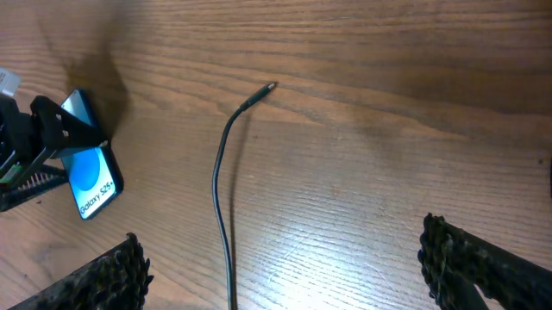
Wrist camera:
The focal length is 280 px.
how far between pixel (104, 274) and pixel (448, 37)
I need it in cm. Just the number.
24

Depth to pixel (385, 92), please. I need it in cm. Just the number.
21

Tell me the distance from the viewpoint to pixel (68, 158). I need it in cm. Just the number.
35

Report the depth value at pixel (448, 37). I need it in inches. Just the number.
8

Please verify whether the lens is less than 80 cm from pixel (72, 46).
Yes

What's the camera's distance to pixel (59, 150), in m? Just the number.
0.26

